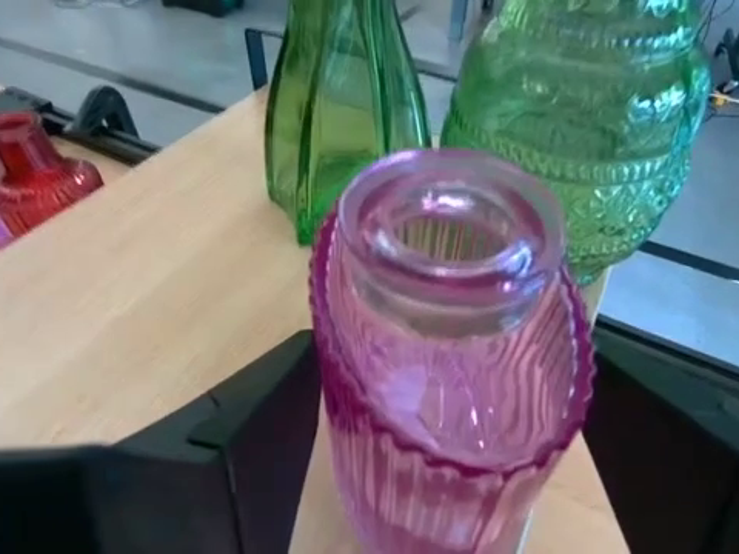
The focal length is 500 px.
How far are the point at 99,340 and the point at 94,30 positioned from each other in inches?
138.66

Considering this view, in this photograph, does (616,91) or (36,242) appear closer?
(616,91)

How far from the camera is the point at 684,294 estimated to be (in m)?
1.477

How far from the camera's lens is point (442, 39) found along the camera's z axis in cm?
289.3

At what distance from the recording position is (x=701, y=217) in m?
1.735

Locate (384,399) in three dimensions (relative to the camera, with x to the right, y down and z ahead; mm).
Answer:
(2, 20, 81)

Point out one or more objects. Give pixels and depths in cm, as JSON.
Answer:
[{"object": "pink ribbed vase", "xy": [453, 354], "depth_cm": 8.5}]

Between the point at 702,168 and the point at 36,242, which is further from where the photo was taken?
the point at 702,168

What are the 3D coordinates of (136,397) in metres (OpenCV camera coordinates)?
(-0.065, 0.034, 0.143)

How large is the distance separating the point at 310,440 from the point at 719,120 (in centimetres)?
279.0

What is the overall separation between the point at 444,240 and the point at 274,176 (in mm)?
109

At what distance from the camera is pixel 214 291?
17.1 centimetres

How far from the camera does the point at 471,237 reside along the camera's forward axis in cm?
9.3

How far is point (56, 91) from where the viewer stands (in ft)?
7.903

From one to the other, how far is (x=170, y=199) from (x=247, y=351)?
0.287 feet

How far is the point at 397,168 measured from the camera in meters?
0.089

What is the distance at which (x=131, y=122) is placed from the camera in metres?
0.537

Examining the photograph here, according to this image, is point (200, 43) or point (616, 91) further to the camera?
point (200, 43)
